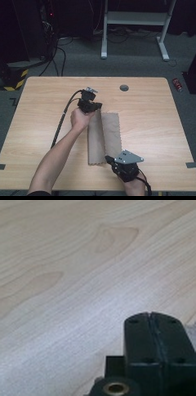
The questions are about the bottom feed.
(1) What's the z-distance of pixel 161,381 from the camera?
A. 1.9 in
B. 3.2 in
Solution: B
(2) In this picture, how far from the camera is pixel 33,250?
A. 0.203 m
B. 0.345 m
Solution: A
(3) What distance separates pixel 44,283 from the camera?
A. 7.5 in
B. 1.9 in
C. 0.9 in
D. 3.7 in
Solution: A
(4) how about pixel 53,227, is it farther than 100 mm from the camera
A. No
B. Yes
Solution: B
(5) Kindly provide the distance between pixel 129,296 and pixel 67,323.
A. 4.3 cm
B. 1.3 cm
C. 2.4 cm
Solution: A
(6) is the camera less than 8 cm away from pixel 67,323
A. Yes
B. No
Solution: B
